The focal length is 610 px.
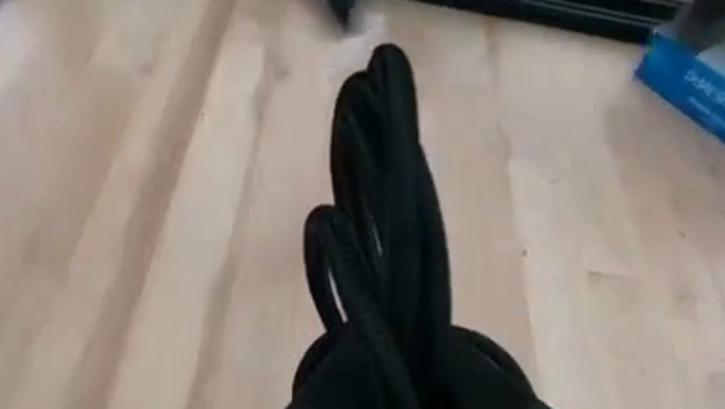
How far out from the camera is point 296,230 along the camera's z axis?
384 millimetres

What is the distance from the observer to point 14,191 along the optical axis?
361mm

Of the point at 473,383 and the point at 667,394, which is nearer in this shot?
the point at 473,383

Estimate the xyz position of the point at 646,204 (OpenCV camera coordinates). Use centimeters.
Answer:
(20.9, 0.1, 46.4)

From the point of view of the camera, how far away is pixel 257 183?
1.321 ft

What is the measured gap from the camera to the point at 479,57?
0.550m

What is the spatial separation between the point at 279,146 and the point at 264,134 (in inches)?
0.58

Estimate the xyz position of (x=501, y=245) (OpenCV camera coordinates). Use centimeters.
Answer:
(9.1, 2.8, 40.9)

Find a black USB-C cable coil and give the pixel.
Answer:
[383, 242]

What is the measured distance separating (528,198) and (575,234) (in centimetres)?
4.1

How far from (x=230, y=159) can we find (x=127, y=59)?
0.128 metres

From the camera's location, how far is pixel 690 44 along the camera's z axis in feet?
1.743

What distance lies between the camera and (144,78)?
450mm

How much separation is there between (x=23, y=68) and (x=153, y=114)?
104mm

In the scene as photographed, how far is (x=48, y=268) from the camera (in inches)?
13.02

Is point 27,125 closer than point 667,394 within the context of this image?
No

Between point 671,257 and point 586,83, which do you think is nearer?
point 671,257

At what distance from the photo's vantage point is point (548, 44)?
584 mm
